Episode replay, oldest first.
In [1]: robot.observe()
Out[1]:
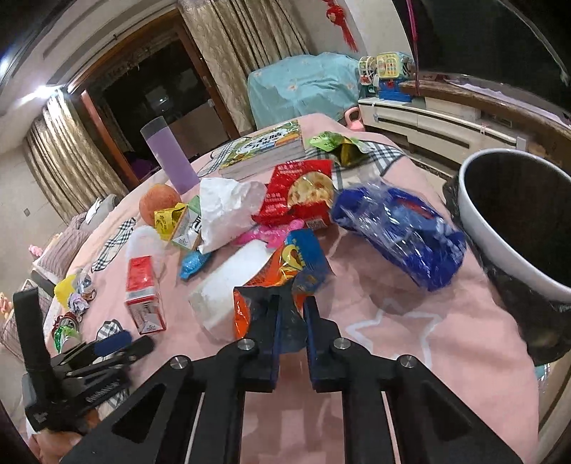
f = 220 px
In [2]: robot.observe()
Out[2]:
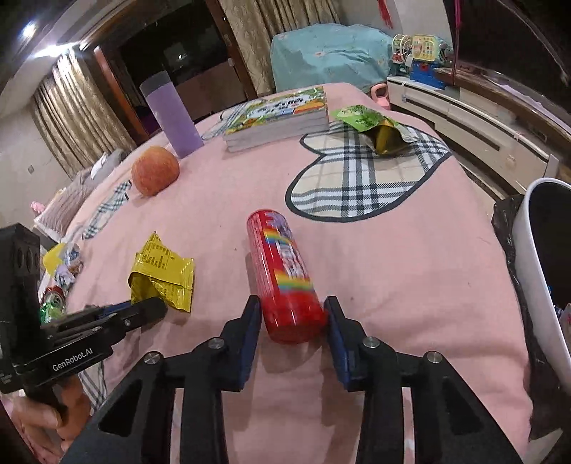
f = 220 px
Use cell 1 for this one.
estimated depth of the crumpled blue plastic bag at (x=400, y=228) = 12 centimetres
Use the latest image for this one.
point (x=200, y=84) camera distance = 232 centimetres
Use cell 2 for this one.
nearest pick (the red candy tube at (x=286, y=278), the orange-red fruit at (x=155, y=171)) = The red candy tube
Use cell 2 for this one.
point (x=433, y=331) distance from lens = 9 centimetres
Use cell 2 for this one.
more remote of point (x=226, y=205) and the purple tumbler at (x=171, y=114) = The purple tumbler at (x=171, y=114)
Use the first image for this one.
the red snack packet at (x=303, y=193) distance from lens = 19 centimetres
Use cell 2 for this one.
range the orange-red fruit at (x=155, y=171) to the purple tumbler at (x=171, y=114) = 12 centimetres
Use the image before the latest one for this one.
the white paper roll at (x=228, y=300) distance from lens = 14 centimetres
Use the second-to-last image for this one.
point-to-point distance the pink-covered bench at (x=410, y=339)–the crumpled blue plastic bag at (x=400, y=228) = 7 centimetres
